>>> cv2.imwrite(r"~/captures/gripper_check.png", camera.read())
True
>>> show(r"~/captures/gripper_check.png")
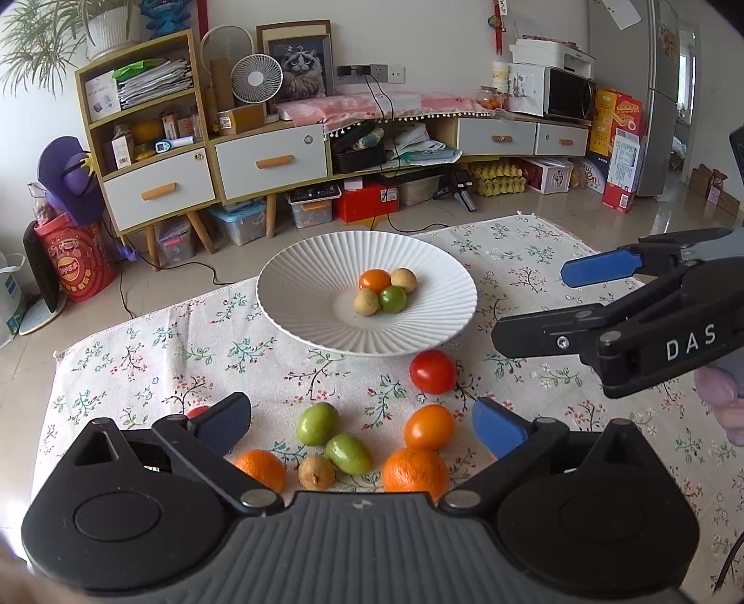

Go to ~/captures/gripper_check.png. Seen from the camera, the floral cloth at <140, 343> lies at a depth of 0.337 meters.
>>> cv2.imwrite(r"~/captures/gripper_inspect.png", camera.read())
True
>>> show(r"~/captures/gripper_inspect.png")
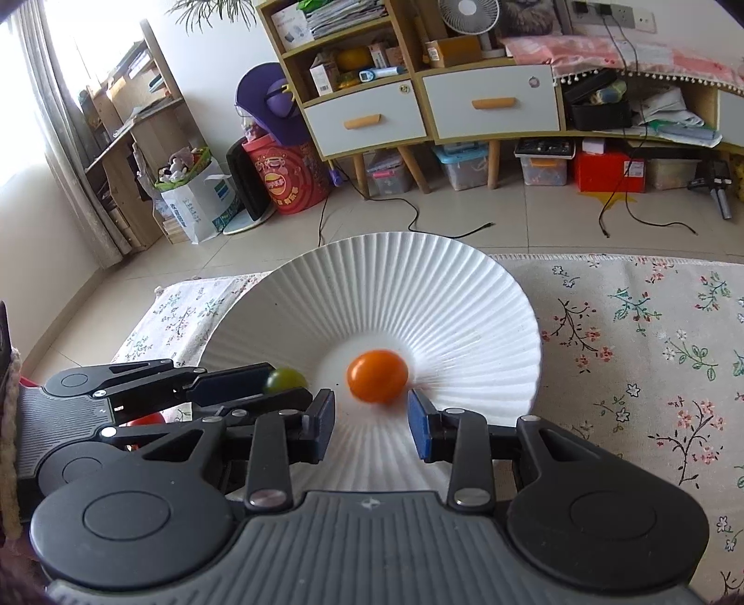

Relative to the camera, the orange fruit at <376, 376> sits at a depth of 0.189 meters.
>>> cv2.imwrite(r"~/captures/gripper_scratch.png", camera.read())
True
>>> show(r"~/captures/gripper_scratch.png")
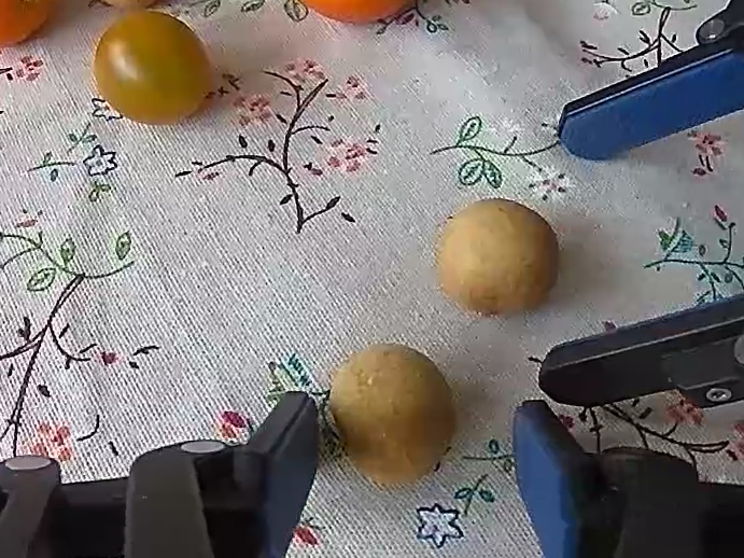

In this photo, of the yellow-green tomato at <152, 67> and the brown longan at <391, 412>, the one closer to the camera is the brown longan.
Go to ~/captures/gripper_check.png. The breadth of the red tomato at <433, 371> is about 0.036 meters.
